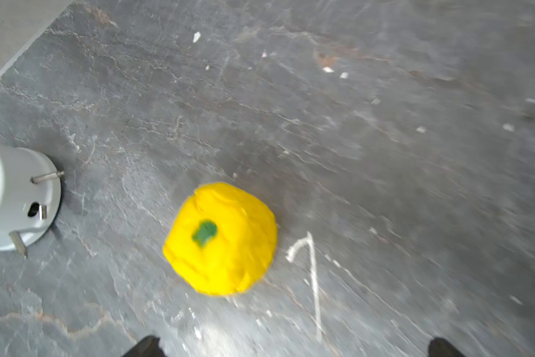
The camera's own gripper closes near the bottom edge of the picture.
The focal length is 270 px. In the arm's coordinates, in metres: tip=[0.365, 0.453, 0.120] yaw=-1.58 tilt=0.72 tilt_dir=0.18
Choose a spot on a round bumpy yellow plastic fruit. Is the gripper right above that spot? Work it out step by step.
Round bumpy yellow plastic fruit: at (222, 237)
Where the gripper would land: (320, 304)
Offset right in the picture ≈ -0.048 m
Offset up in the picture ≈ 0.040 m
Picture right, in the arm's axes = (cos(yaw), sin(yaw)) = (cos(-1.58), sin(-1.58)) = (-0.009, -1.000)
Picture up, in the arm's axes = (-sin(yaw), cos(yaw)) = (1.000, -0.009)
Move = offset right * picture right + offset up * picture up = -0.048 * (-0.009, -1.000) + 0.040 * (1.000, -0.009) = (0.040, 0.048) m
Target = tip + move = (0.365, 0.453) + (0.040, 0.048) = (0.405, 0.501) m
Distance to move = sqrt(0.040^2 + 0.048^2) = 0.062 m
Lined up (within 0.02 m)? 0.062 >= 0.02, so no
